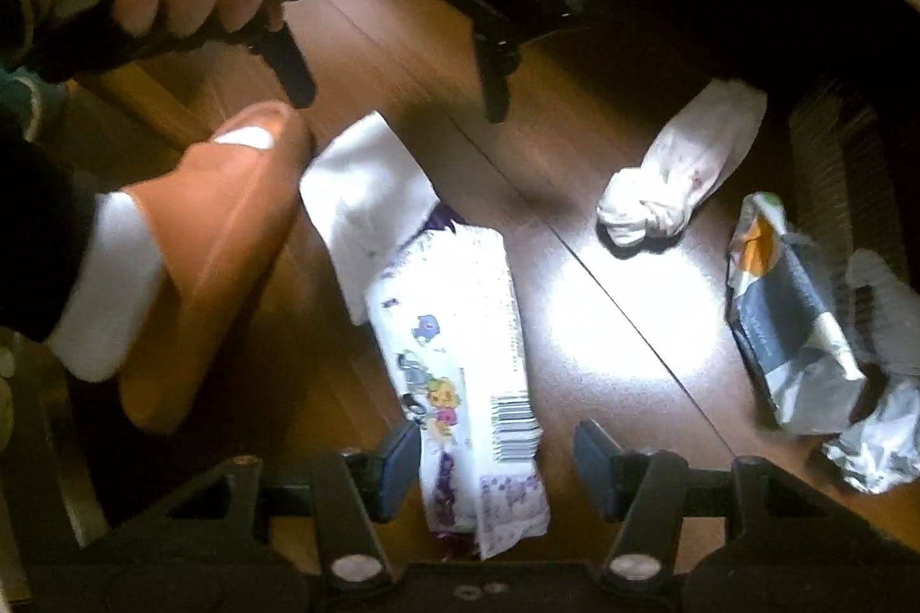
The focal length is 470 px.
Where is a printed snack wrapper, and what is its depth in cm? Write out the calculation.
Location: (442, 309)
Edge pixels: (402, 405), (525, 379)
Size in pixels = √((525 − 402)² + (405 − 379)²) = 126 px
Physical size ≈ 6.2 cm
Depth = focal length × physical size ÷ size in pixels = 470 × 6.2 ÷ 126 = 23.1 cm
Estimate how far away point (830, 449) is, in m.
0.20
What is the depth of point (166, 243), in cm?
23.9
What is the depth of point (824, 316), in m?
0.17
